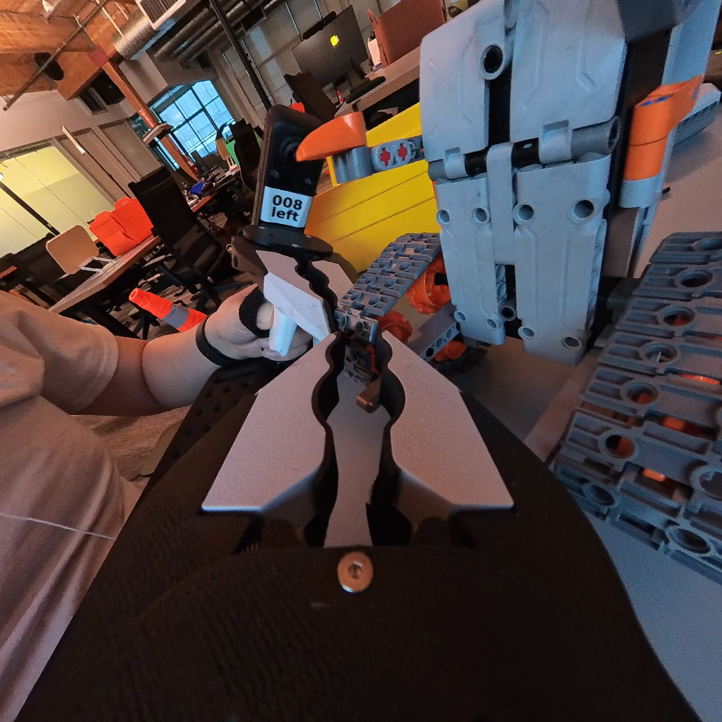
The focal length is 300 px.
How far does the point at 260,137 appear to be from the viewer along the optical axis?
14.783 ft

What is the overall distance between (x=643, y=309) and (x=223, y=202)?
4.21 m

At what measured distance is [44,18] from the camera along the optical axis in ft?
13.43

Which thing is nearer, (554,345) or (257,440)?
(257,440)

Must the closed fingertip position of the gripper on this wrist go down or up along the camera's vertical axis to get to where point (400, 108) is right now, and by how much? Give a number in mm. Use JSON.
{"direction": "up", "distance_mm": 1038}

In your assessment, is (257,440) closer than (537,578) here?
No

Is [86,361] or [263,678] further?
[86,361]

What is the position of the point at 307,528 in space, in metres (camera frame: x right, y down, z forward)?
(-0.032, 0.100, 0.181)

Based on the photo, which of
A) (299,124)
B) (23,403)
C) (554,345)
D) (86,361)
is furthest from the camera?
(86,361)

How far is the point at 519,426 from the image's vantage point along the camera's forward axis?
16.9 centimetres

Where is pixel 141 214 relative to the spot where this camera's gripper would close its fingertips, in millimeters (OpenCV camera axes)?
(-1821, -1203, 2368)

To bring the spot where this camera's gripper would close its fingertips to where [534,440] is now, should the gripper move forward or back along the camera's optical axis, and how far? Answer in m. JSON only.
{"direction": "back", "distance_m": 0.055}

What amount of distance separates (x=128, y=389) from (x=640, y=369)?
18.72 inches

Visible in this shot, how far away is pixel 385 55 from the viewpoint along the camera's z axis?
2037mm

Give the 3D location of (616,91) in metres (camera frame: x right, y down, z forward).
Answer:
(0.059, -0.062, 0.070)

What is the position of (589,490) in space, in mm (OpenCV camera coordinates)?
(61, 35, 81)

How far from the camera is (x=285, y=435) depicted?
8.1 centimetres

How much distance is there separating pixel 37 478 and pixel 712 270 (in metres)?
0.41

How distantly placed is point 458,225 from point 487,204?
0.01 metres

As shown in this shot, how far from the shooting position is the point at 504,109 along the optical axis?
0.09 metres

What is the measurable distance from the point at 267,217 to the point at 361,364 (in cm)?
18.1

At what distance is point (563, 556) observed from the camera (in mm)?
56

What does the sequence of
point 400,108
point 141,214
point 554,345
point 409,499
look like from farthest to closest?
point 141,214 > point 400,108 > point 554,345 > point 409,499

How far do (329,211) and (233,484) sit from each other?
1.018ft

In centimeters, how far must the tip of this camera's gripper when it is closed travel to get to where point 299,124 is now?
16.6

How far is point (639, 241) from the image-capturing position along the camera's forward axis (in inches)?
3.67

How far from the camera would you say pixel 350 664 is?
4.1cm
